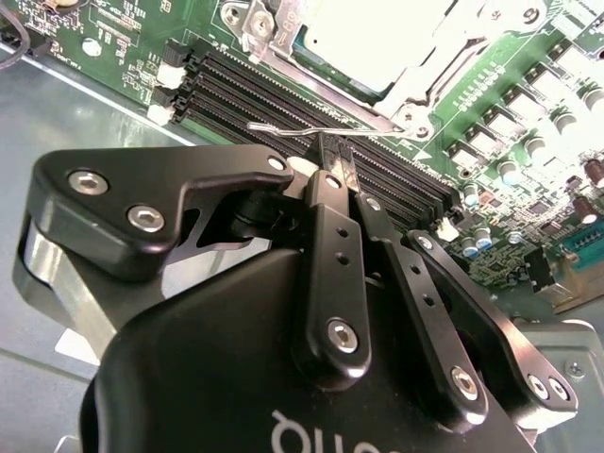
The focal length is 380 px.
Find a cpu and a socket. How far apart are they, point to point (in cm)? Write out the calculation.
Cpu: pixel (377, 32), depth ≈ 13.7 cm
Socket: pixel (396, 105), depth ≈ 15.7 cm
Gap across the image ≈ 2.4 cm
Depth gap = 15.7 − 13.7 = 2.0 cm
Distance = √(gap across the image² + depth gap²) = √(2.4² + 2.0²) = 3.1 cm
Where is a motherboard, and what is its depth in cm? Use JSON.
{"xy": [124, 39], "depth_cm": 16.4}
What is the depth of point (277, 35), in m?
0.145
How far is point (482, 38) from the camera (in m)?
0.136
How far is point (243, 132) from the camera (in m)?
0.185
